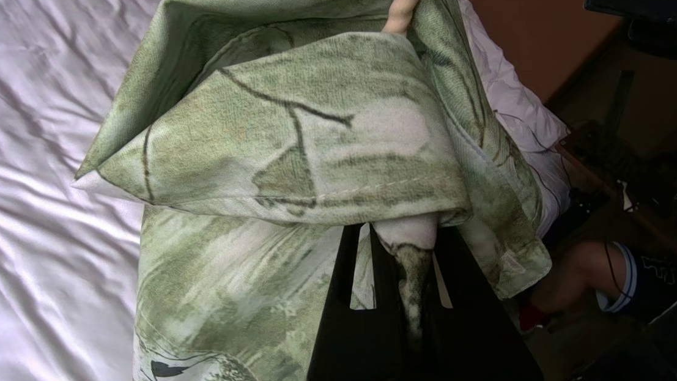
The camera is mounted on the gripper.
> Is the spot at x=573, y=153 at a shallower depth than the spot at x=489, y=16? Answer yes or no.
yes
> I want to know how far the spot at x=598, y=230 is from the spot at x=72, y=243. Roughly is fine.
1.4 m
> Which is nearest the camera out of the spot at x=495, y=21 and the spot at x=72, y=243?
the spot at x=72, y=243
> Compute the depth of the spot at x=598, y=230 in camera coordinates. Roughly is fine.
1.2 m
